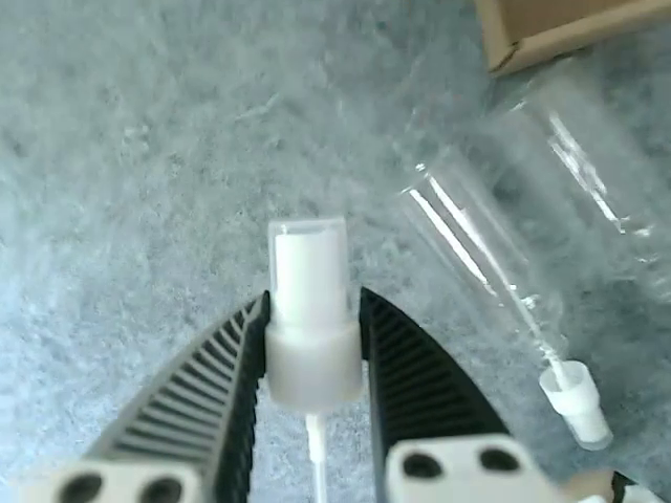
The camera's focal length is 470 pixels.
Operator: Can you tell me whether pixel x=230, y=56 or pixel x=449, y=452 is closer to the camera?
Robot: pixel x=449, y=452
Operator: How far back from the lens is pixel x=177, y=476 (inches)?
Robot: 2.9 in
Operator: From the camera, how far is pixel x=562, y=97 (inches)?
Robot: 9.2 in
Operator: Need depth of pixel x=173, y=208 from the camera. (Unit: inches)
Robot: 12.8 in
Operator: Please report the distance between the lens and pixel x=169, y=86. (Unit: inches)
Robot: 12.3 in
Operator: Estimate the camera's range to pixel x=619, y=137. (Unit: inches)
Robot: 9.0 in
